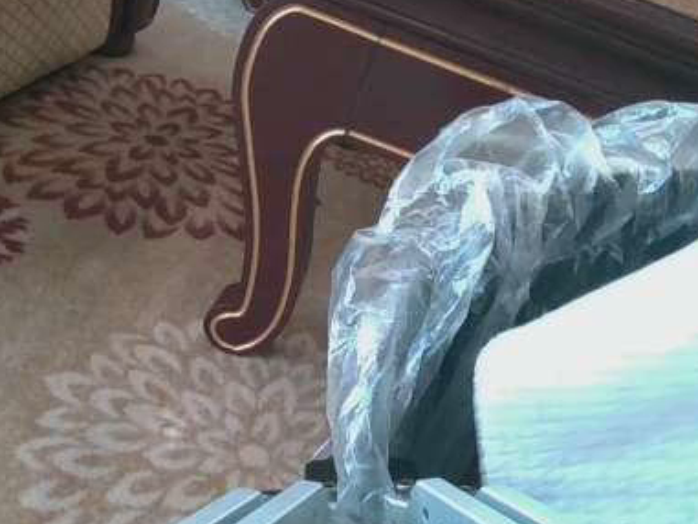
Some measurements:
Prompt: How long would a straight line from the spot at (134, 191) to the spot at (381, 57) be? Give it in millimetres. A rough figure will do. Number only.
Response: 550

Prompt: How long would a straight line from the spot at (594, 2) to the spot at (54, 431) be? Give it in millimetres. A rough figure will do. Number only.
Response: 611

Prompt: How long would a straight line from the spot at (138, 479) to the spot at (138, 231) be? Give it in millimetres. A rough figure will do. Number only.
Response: 416

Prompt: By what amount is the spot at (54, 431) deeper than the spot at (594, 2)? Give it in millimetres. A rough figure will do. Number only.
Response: 114

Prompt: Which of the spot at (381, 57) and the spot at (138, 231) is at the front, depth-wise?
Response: spot at (381, 57)

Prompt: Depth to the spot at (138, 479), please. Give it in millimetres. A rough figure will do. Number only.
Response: 674

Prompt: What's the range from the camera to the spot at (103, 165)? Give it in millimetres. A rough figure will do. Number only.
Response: 1105

